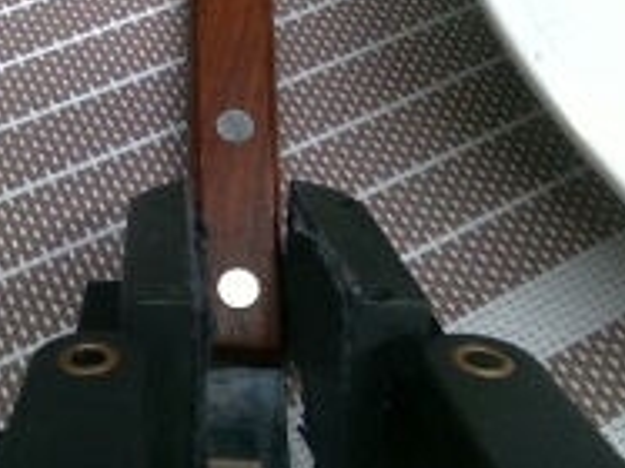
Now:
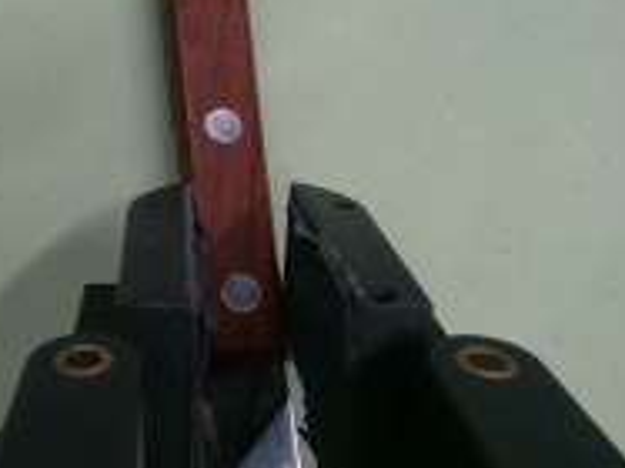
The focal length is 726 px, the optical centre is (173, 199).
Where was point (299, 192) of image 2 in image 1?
on the gripper
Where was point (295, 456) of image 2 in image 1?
moved
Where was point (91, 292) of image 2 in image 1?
on the gripper
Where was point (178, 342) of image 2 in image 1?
on the gripper
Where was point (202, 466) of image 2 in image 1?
on the gripper
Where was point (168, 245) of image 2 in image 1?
on the gripper
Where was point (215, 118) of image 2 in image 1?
moved
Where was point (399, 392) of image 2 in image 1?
on the gripper
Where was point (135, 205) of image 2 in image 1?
on the gripper
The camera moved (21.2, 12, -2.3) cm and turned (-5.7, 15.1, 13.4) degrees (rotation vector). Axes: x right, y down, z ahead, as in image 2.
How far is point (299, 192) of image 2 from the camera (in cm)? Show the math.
Same point in image 1: it moves with the camera, so can't triangulate
Depth: about 9.4 cm
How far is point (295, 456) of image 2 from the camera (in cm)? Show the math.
Same point in image 1: it moved, so can't triangulate
Depth: about 8.4 cm
